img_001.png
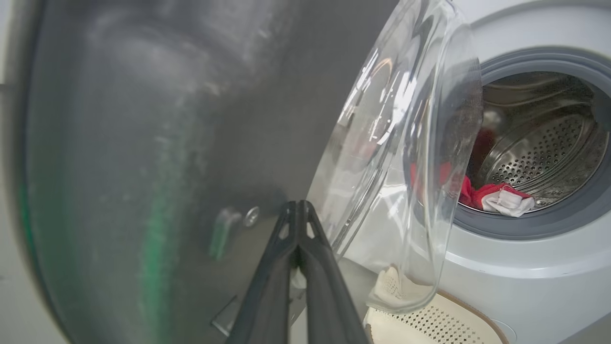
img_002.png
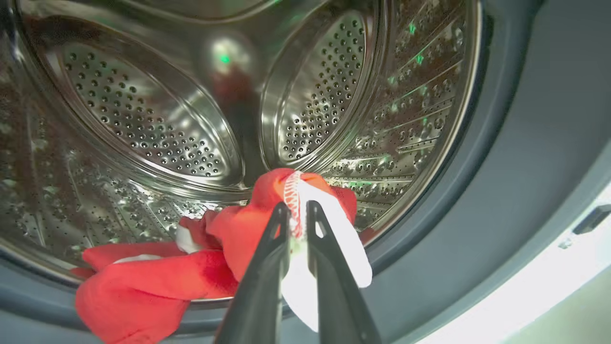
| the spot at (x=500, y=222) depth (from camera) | 13.5 centimetres |
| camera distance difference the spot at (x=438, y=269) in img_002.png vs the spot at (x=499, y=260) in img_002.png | 3.7 centimetres |
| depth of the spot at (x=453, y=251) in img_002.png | 16.3 centimetres |
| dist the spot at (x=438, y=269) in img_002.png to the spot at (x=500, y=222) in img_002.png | 5.8 centimetres |
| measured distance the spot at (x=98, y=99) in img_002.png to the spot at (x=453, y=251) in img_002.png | 40.8 centimetres |
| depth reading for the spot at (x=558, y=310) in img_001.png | 43.0 centimetres |
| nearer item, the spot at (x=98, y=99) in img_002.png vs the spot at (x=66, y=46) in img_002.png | the spot at (x=66, y=46) in img_002.png |
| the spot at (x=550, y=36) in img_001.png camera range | 30.0 centimetres |
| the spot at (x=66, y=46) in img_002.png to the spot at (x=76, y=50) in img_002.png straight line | 1.0 centimetres |
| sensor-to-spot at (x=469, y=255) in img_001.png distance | 50.5 centimetres |
